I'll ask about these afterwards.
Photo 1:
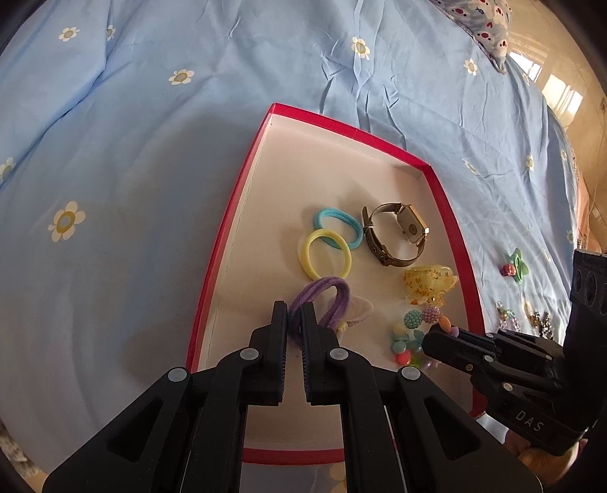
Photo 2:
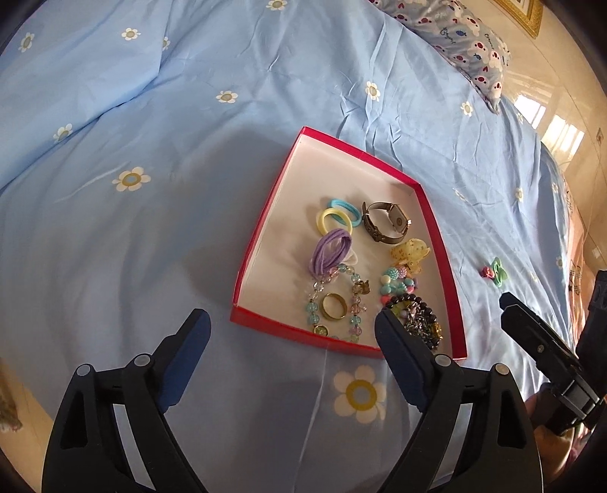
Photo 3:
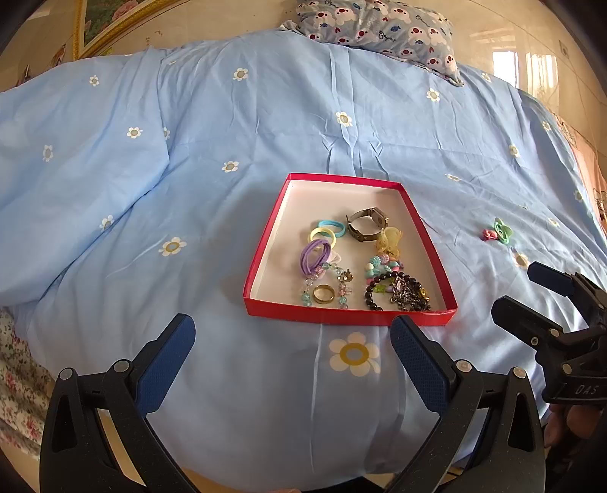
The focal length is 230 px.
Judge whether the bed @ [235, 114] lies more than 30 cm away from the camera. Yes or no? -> Yes
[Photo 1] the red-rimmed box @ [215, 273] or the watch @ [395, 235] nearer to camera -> red-rimmed box
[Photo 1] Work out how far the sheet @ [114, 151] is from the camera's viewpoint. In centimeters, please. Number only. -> 19.7
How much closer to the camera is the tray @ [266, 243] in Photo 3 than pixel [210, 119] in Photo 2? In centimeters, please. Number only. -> 7.1
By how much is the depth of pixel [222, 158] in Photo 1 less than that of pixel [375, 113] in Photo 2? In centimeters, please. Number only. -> 23.1
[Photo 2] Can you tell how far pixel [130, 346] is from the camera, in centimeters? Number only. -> 12.9
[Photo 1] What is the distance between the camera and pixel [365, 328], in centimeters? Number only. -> 14.5
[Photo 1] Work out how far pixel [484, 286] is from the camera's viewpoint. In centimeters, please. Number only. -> 20.2
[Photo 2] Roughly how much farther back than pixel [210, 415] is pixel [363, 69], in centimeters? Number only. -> 28.1
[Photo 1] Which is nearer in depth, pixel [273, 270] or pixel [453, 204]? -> pixel [273, 270]
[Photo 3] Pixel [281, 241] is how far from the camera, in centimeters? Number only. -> 31.2
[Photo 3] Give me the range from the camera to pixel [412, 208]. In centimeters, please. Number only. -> 33.3
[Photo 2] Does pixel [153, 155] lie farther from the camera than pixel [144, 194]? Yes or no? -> Yes
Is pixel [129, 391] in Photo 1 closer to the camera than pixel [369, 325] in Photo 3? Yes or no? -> Yes
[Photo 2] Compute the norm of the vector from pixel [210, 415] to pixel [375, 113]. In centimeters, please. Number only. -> 58.8
